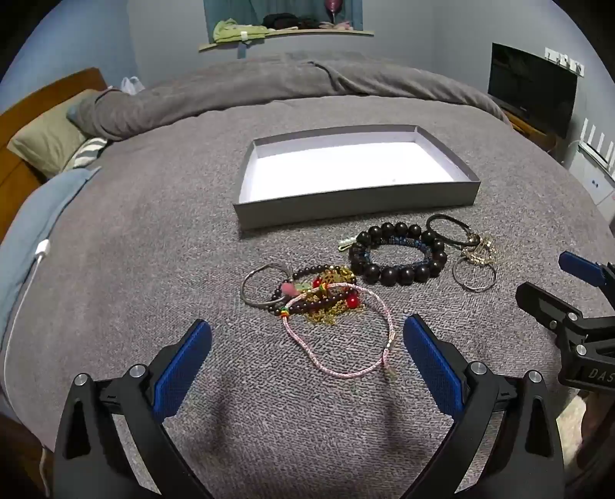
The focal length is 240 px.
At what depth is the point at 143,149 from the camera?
20.51 inches

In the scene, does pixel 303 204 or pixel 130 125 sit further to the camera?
pixel 130 125

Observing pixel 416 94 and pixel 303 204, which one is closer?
pixel 303 204

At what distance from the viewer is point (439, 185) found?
22.4cm

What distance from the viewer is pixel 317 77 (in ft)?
2.03

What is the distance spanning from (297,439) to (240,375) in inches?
2.35

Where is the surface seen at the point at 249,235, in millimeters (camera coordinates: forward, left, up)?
(249, 63, 20)

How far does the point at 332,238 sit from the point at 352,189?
52mm

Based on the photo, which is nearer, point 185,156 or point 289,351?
point 289,351

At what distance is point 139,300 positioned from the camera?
0.19 metres

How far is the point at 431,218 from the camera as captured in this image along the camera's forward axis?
23.5 centimetres

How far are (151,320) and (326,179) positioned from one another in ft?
0.88

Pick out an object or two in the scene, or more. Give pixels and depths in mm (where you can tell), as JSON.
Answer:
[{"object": "pink cord bracelet", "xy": [340, 332]}, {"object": "dark bead bracelet", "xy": [398, 255]}, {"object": "shallow grey box", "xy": [384, 197], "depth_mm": 232}, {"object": "grey bed cover", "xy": [153, 238], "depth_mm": 263}]

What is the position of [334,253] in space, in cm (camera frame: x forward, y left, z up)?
(22.0, -2.5, 0.0)

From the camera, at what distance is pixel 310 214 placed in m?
0.24

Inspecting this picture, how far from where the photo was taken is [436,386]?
71mm

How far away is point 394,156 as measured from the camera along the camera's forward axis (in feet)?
1.10

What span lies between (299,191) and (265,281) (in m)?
0.14
